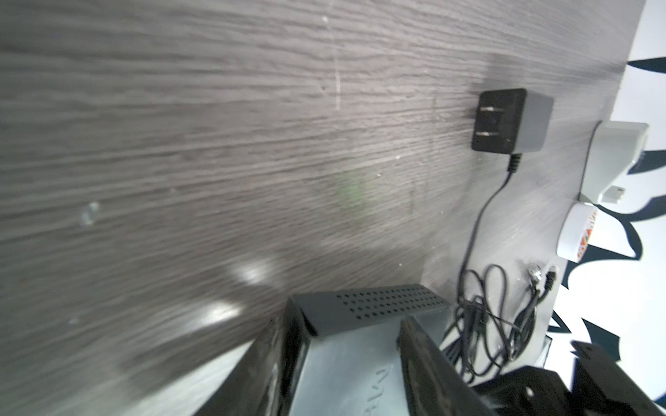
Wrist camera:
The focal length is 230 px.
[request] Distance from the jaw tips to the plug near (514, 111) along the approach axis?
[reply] 0.075 m
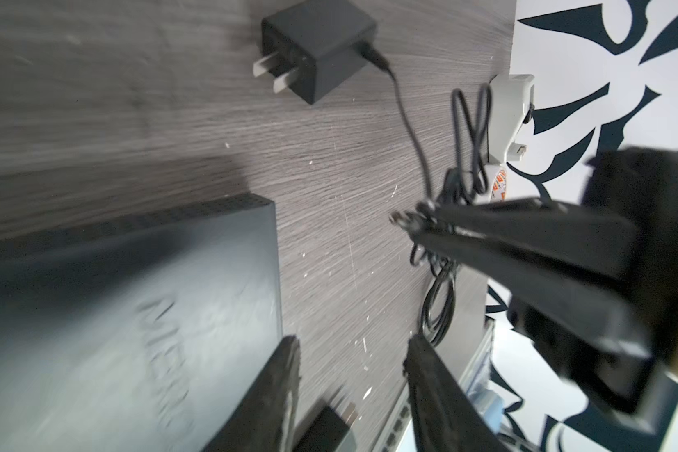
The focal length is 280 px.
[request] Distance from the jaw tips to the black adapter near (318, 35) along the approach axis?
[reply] 0.084 m
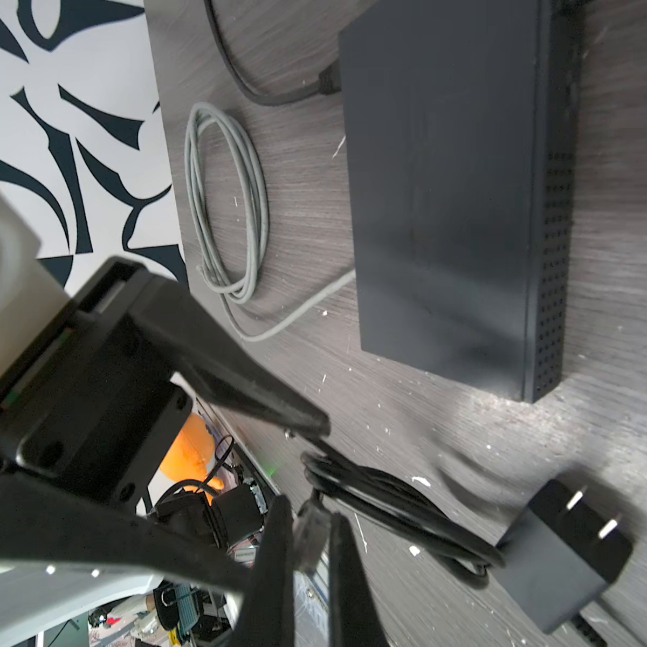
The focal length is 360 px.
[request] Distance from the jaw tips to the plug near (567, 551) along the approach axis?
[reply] 0.026 m
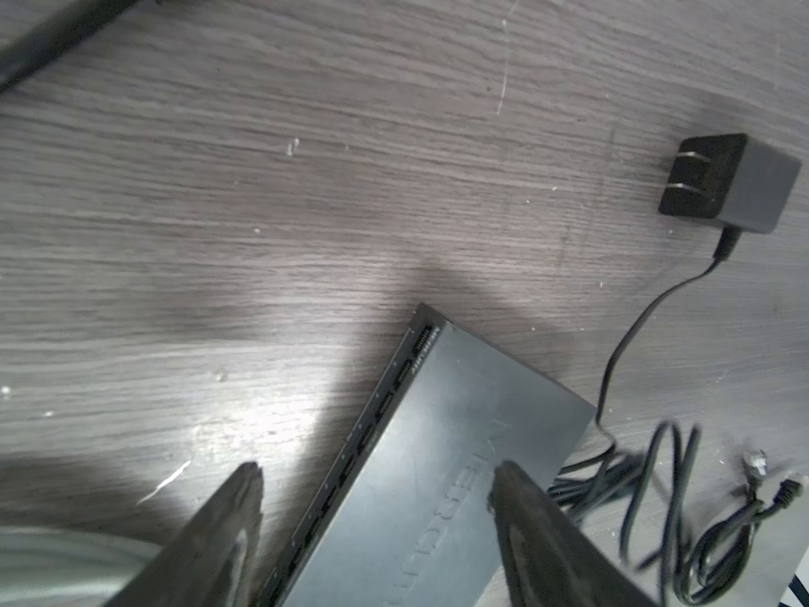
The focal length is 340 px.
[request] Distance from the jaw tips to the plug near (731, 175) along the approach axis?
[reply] 0.090 m
